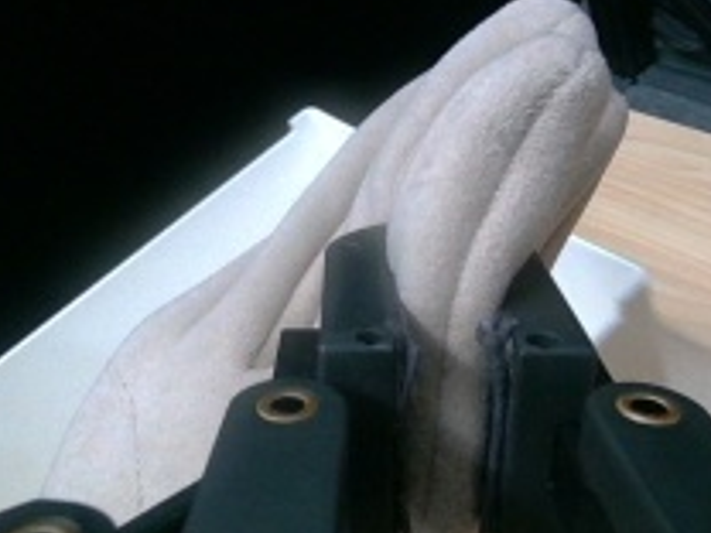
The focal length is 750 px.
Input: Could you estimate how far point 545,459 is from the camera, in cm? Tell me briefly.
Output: Point 545,459 has a depth from the camera of 7.8 cm.
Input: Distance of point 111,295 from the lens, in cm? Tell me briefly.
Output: Point 111,295 sits 36.2 cm from the camera.
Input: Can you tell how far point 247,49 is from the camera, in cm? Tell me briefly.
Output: Point 247,49 sits 101.0 cm from the camera.
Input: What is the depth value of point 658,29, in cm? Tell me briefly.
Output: In this image, the depth of point 658,29 is roughly 150.4 cm.
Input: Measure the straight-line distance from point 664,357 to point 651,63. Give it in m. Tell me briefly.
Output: The vector from point 664,357 to point 651,63 has a length of 1.310 m.
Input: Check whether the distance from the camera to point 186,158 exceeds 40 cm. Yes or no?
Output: Yes
